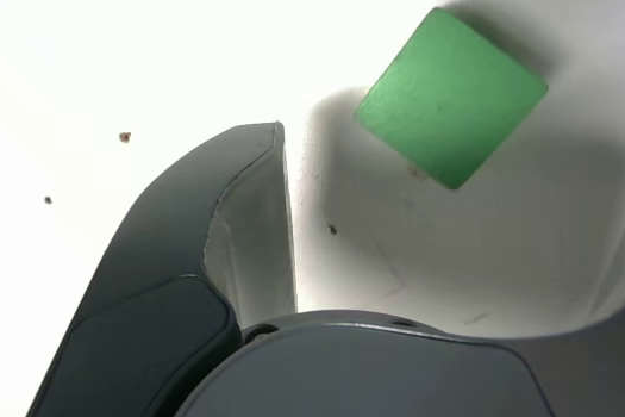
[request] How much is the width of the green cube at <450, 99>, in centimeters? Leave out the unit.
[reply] 4.1
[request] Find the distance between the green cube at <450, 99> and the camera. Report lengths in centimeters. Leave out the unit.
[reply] 14.0
